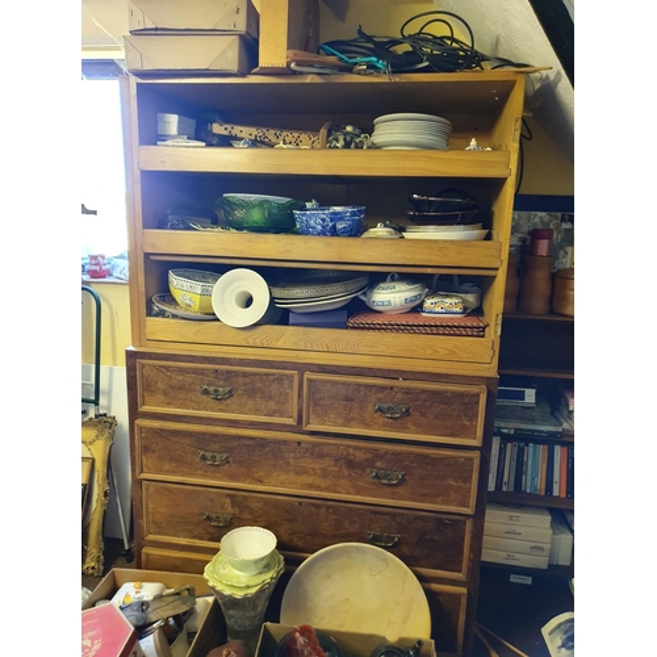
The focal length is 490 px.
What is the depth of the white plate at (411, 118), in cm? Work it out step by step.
Edges: (373, 121), (450, 122)
Physical size ≈ 19.5 cm
Apparent size = √((450 − 373)² + (122 − 121)²) = 77 px
Distance from the camera = focal length × physical size ÷ apparent size = 490 × 19.5 ÷ 77 = 124.1 cm
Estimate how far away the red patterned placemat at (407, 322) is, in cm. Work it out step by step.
Edges: (347, 319), (486, 326)
Physical size ≈ 36.6 cm
Apparent size = √((486 − 347)² + (326 − 319)²) = 139 px
Distance from the camera = focal length × physical size ÷ apparent size = 490 × 36.6 ÷ 139 = 129.0 cm
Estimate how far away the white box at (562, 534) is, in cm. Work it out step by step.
Edges: (559, 512), (557, 565)
Physical size ≈ 17.9 cm
Apparent size = √((559 − 557)² + (565 − 512)²) = 53 px
Distance from the camera = focal length × physical size ÷ apparent size = 490 × 17.9 ÷ 53 = 165.5 cm
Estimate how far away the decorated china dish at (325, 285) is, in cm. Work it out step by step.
Edges: (270, 291), (369, 278)
Physical size ≈ 27.3 cm
Apparent size = √((369 − 270)² + (291 − 278)²) = 100 px
Distance from the camera = focal length × physical size ÷ apparent size = 490 × 27.3 ÷ 100 = 133.8 cm
